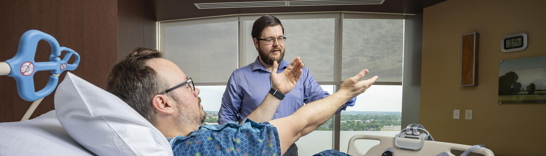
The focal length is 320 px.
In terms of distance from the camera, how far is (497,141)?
3061mm

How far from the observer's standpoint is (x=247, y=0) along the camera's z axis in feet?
12.1

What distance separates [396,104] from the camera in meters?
4.22

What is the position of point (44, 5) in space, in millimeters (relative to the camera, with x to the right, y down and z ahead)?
(-1411, -445, 2006)

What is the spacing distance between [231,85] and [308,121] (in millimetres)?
923

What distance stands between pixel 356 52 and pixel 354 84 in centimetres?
315

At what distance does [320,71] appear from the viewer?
422 cm

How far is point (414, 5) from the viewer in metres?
3.75

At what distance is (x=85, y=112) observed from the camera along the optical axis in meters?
0.65

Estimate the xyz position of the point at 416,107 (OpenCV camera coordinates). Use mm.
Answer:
(1770, 365, 3990)

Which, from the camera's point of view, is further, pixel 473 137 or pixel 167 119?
pixel 473 137

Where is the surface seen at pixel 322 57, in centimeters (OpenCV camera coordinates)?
(64, -27, 421)

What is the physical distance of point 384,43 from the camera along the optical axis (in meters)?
4.17

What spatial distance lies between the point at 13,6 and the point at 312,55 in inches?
121

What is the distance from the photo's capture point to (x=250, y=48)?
4.30 meters

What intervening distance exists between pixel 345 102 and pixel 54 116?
3.04 ft

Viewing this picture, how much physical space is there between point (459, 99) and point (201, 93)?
316 cm

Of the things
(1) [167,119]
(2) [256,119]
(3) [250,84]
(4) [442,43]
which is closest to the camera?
(1) [167,119]

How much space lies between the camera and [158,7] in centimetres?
394

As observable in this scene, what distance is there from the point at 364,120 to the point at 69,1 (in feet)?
11.6

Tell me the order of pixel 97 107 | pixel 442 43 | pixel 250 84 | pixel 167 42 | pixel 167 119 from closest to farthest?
1. pixel 97 107
2. pixel 167 119
3. pixel 250 84
4. pixel 442 43
5. pixel 167 42

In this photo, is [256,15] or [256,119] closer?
[256,119]

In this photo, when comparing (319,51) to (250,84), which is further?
(319,51)
